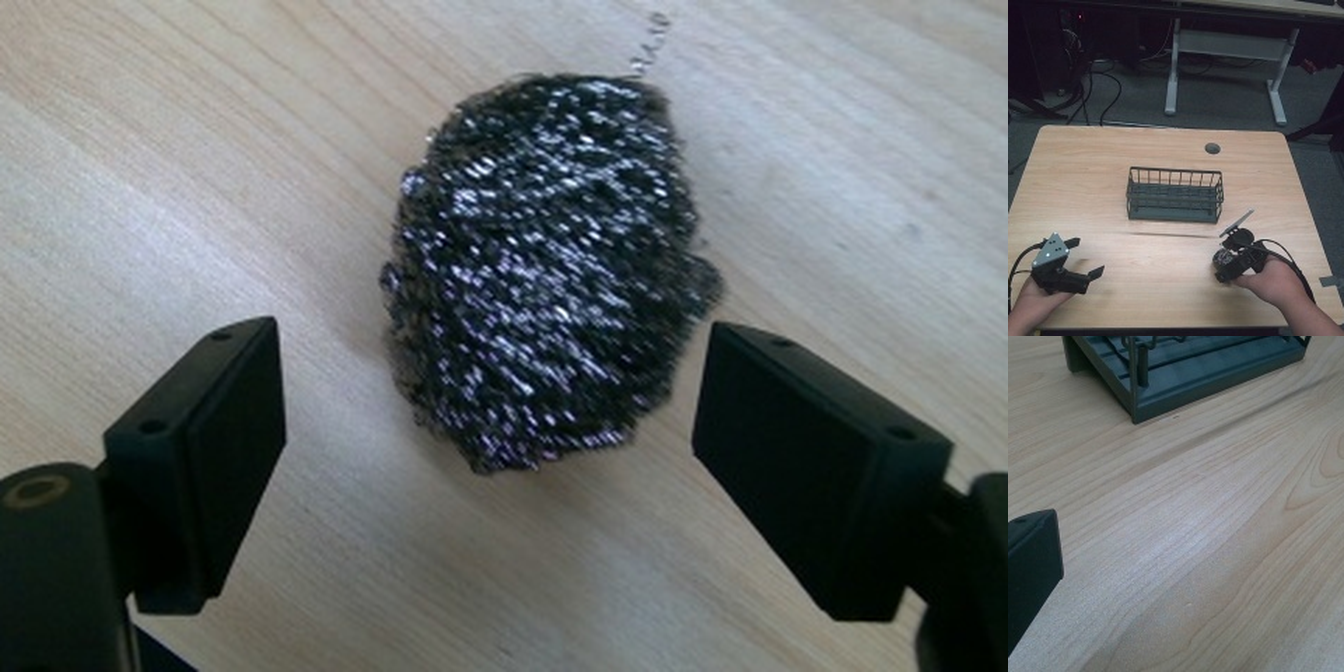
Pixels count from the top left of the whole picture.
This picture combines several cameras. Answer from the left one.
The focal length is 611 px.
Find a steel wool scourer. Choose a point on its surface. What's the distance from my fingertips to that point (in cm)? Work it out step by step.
Where the fingertips would meet: at (486, 371), depth: about 11.2 cm
Steel wool scourer: at (547, 264), depth: about 8.8 cm
Forward = object depth - fingertip depth = 8.8 - 11.2 = -2.4 cm
Right of the fingertips: about 0.7 cm
Down from the fingertips: about -1.7 cm
Total distance = sqrt(forward^2 + right^2 + down^2) = sqrt((-2.4)^2 + 0.7^2 + (-1.7)^2) = 3.0 cm
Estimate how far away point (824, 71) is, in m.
0.122
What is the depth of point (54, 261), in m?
0.144
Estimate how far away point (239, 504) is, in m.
0.081
